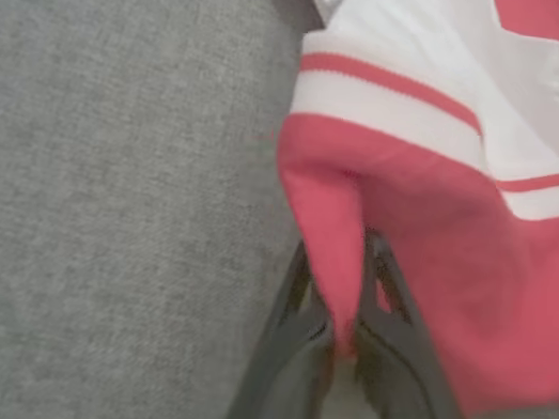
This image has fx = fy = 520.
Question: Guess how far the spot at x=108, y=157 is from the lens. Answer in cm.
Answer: ~12.2 centimetres

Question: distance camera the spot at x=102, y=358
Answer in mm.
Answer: ~104 millimetres

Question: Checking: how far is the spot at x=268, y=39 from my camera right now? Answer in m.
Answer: ~0.160 metres

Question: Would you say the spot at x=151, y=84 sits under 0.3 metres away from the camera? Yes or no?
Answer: Yes

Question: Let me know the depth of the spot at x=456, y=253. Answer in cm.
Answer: ~10.7 centimetres

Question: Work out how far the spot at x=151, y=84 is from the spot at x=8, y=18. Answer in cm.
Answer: ~3.5 centimetres

